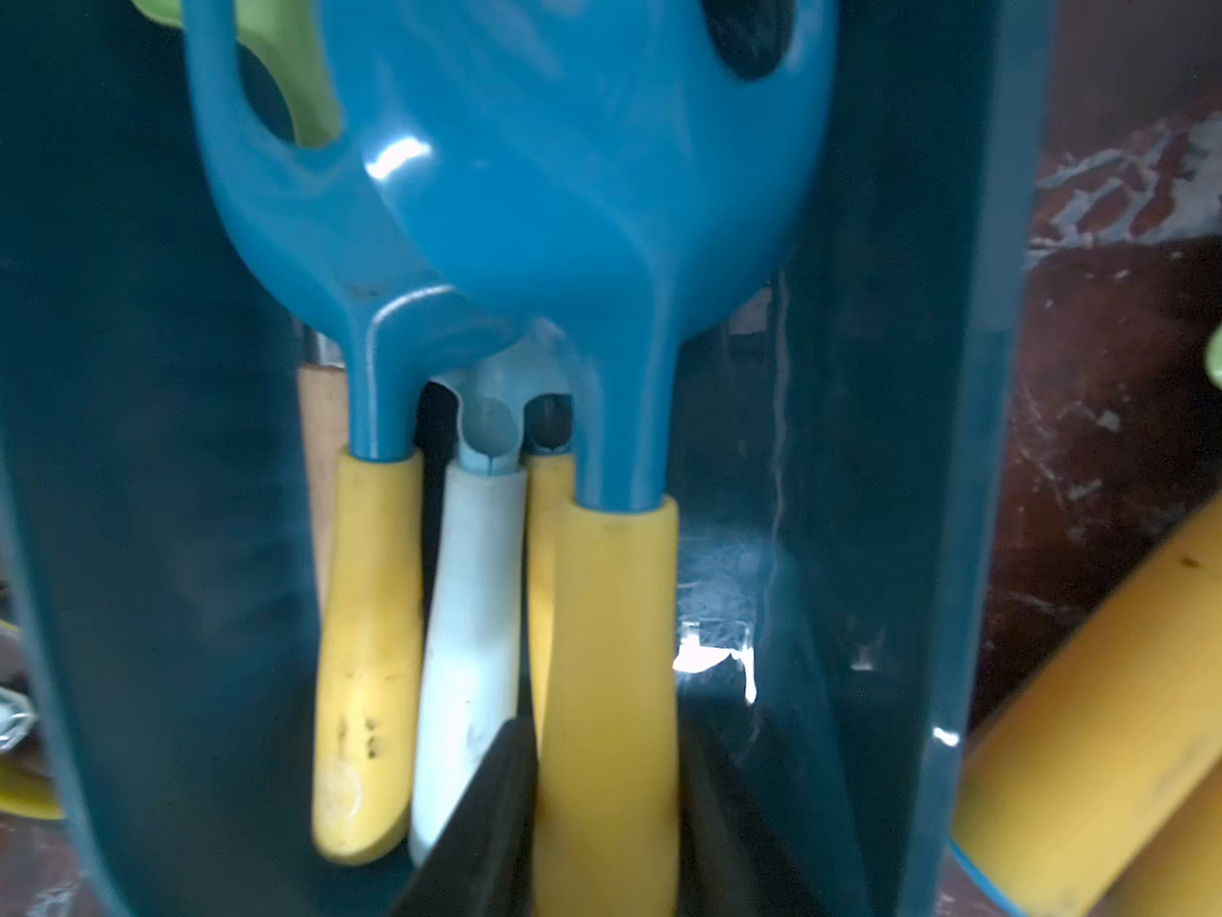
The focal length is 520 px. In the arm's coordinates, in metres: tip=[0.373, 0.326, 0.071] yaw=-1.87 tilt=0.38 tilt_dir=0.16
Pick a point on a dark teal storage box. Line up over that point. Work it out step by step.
Dark teal storage box: at (124, 338)
Where the gripper would land: (605, 744)
Gap right in the picture ~ -0.096 m
Gap up in the picture ~ 0.069 m
Picture right, in the arm's axes = (cos(yaw), sin(yaw)) = (cos(-1.87), sin(-1.87)) = (-0.295, -0.956)
Picture up, in the arm's axes = (-sin(yaw), cos(yaw)) = (0.956, -0.295)
Move = gap right * picture right + gap up * picture up = -0.096 * (-0.295, -0.956) + 0.069 * (0.956, -0.295) = (0.094, 0.071) m
New position = tip + move = (0.373, 0.326) + (0.094, 0.071) = (0.467, 0.397) m
Length of the move = sqrt(0.094**2 + 0.071**2) = 0.118 m
Lined up before the move (within 0.02 m)? 0.118 >= 0.02, so no
